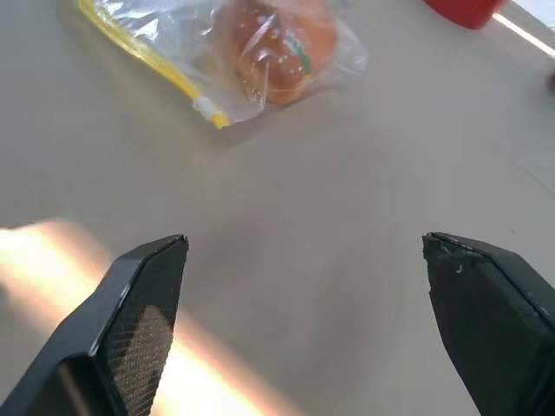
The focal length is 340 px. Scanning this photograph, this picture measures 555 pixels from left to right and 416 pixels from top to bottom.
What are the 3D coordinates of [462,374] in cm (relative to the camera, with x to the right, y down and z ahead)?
(4.2, 3.7, 7.5)

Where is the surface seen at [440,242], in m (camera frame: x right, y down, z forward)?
(0.045, 0.009, 0.091)

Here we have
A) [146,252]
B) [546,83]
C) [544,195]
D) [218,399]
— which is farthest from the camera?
[546,83]

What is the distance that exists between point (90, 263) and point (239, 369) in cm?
7.5

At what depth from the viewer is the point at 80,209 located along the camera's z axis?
150 mm

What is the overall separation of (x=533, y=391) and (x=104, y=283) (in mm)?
79

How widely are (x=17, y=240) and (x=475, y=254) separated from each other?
16.1 centimetres

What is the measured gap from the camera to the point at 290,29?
0.719 ft

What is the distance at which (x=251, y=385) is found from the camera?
134mm

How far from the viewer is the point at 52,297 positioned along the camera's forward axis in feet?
0.426

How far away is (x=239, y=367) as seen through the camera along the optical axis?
0.136m

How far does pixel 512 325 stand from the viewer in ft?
0.201

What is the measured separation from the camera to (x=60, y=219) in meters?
0.145

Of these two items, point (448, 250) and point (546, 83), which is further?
point (546, 83)

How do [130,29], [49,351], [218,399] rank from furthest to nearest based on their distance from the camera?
1. [130,29]
2. [218,399]
3. [49,351]

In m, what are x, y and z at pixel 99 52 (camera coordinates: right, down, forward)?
(-0.105, -0.095, 0.202)

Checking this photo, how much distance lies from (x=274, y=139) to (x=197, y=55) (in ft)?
0.258

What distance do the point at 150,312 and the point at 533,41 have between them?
706 mm

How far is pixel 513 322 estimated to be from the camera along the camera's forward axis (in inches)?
2.40

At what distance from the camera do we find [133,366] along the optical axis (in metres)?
0.064

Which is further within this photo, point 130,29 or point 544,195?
point 544,195

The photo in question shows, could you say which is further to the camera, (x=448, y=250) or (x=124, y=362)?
(x=448, y=250)

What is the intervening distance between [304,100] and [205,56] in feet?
0.242
